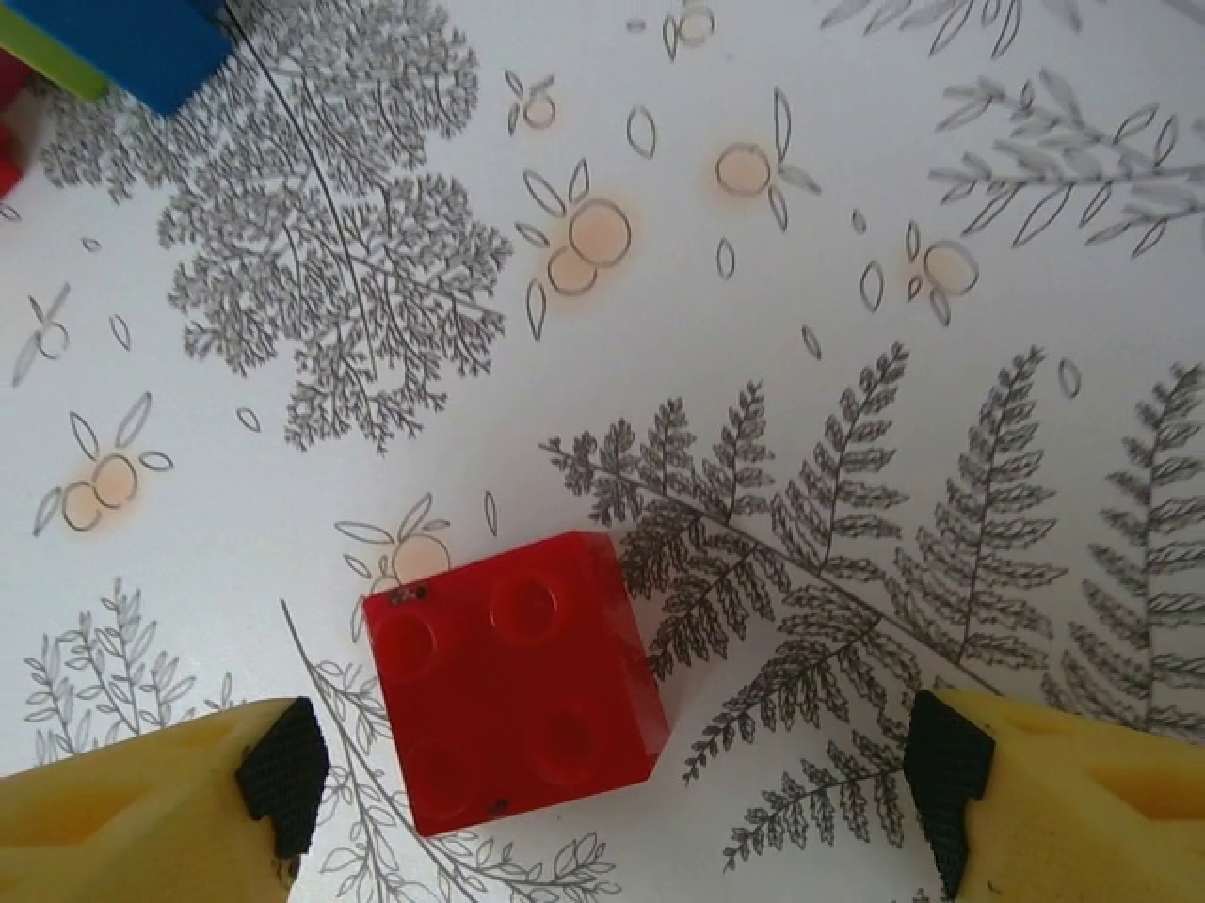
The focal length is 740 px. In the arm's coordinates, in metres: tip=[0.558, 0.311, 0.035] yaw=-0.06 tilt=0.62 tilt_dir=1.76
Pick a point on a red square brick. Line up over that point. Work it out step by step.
Red square brick: at (513, 678)
Where the gripper would land: (617, 730)
Gap right in the picture ≈ -0.011 m
Gap up in the picture ≈ 0.007 m
Picture right, in the arm's axes = (cos(yaw), sin(yaw)) = (cos(-0.06), sin(-0.06)) = (0.998, -0.060)
Picture up, in the arm's axes = (-sin(yaw), cos(yaw)) = (0.060, 0.998)
Move = gap right × picture right + gap up × picture up = -0.011 × (0.998, -0.060) + 0.007 × (0.060, 0.998) = (-0.011, 0.008) m
Target = tip + move = (0.558, 0.311) + (-0.011, 0.008) = (0.547, 0.319) m
Length of the move = √((-0.011)² + 0.008²) = 0.014 m
Lined up before moving (within 0.02 m)? 0.014 < 0.02, so yes
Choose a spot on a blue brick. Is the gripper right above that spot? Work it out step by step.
Blue brick: at (123, 42)
Where the gripper would land: (617, 730)
Gap right in the picture ≈ -0.081 m
Gap up in the picture ≈ 0.108 m
Picture right, in the arm's axes = (cos(yaw), sin(yaw)) = (cos(-0.06), sin(-0.06)) = (0.998, -0.060)
Picture up, in the arm's axes = (-sin(yaw), cos(yaw)) = (0.060, 0.998)
Move = gap right × picture right + gap up × picture up = -0.081 × (0.998, -0.060) + 0.108 × (0.060, 0.998) = (-0.074, 0.113) m
Target = tip + move = (0.558, 0.311) + (-0.074, 0.113) = (0.484, 0.424) m
Length of the move = √((-0.074)² + 0.113²) = 0.135 m
Lined up (within 0.02 m)? 0.135 ≥ 0.02, so no
